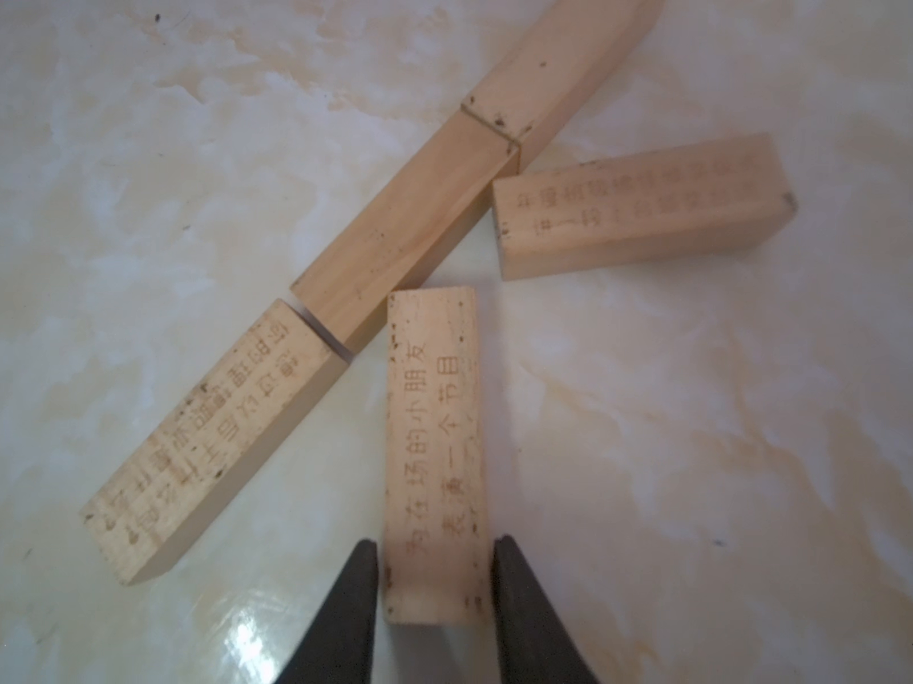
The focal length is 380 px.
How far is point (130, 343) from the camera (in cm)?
13.0
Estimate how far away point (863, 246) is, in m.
0.107
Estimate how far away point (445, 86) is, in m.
0.140
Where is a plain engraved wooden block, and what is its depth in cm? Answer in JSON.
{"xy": [705, 198], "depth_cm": 10.2}
